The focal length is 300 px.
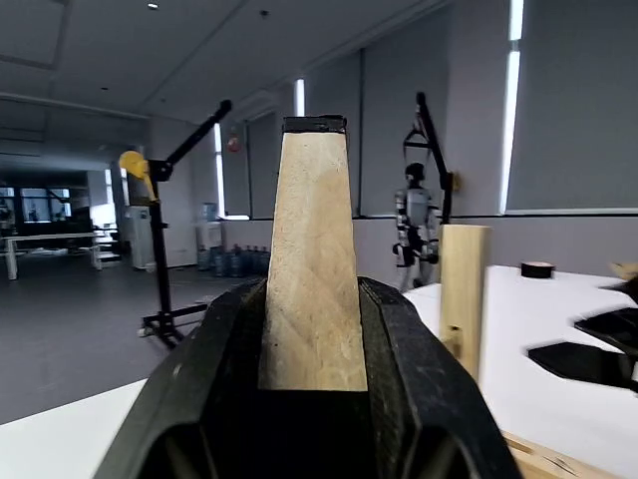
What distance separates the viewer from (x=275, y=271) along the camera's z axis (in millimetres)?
92

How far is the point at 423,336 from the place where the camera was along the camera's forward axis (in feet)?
0.21

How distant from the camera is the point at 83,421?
366mm

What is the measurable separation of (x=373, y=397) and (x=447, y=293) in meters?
0.23

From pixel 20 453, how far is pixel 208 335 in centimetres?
42.8

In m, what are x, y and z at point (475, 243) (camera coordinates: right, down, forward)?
(0.134, -0.015, 0.259)

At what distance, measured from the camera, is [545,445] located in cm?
30.9

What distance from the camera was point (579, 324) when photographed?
0.25m

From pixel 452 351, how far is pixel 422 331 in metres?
0.23

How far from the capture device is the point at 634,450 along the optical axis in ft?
0.96

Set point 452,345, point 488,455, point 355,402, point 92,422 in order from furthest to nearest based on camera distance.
point 92,422 > point 452,345 > point 355,402 > point 488,455

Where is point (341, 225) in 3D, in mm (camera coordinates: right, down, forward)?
(8, -12, 102)

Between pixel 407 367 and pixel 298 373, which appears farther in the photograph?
pixel 298 373

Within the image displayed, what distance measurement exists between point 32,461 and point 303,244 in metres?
0.41

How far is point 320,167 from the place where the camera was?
114mm

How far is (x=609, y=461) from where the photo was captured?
28.1cm

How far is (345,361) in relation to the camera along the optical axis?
0.264ft

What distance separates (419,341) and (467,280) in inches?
8.99

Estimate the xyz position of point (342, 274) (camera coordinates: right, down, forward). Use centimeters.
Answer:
(0.7, 0.4, 9.3)

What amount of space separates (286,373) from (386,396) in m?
0.03

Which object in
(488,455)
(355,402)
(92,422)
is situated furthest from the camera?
(92,422)

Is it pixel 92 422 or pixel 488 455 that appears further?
pixel 92 422
